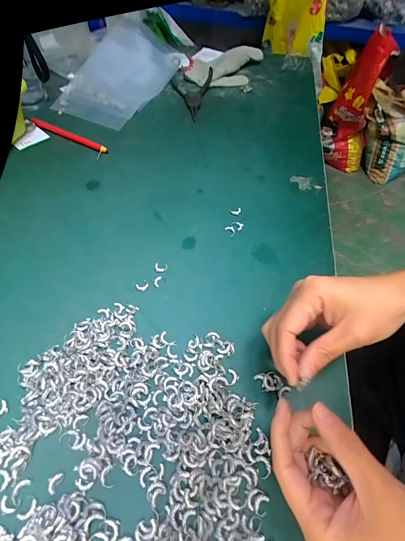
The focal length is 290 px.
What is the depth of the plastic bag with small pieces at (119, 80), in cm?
59.1
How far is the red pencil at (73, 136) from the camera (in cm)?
48.6
